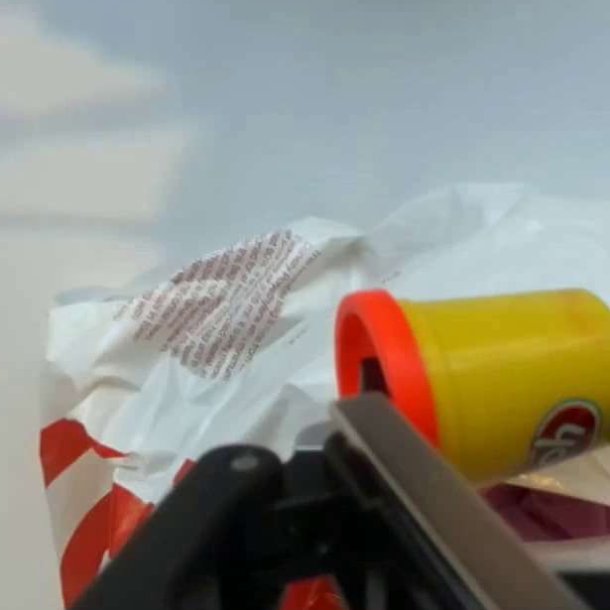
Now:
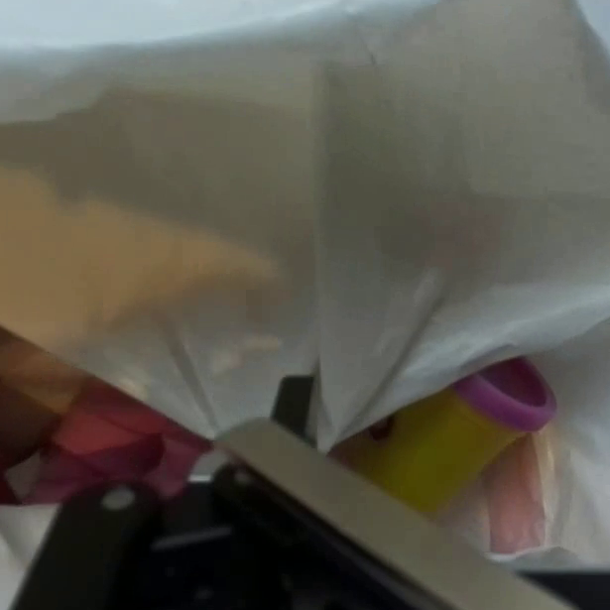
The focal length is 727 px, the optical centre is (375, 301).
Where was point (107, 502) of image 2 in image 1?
on the gripper
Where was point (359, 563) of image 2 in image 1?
on the gripper
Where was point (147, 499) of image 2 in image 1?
on the gripper
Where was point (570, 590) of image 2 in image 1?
on the gripper
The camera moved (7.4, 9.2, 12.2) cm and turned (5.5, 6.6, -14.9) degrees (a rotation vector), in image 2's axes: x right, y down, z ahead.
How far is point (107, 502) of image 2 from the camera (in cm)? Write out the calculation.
Match in image 1: it moves with the camera, so can't triangulate
Estimated depth: about 10.0 cm
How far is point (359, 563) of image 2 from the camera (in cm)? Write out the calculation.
Match in image 1: it moves with the camera, so can't triangulate
Estimated depth: about 8.5 cm
